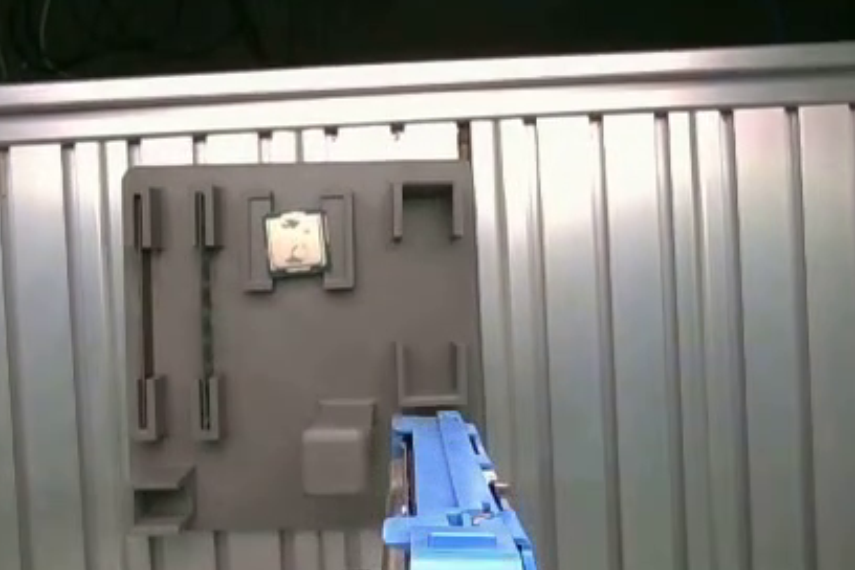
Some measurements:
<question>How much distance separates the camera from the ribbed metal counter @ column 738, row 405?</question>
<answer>About 50.4 centimetres.</answer>
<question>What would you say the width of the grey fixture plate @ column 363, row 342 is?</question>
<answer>About 20.6 centimetres.</answer>
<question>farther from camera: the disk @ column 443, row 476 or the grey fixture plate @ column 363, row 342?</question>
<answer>The grey fixture plate.</answer>
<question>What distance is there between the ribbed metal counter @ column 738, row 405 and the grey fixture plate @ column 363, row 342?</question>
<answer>About 23.2 centimetres.</answer>
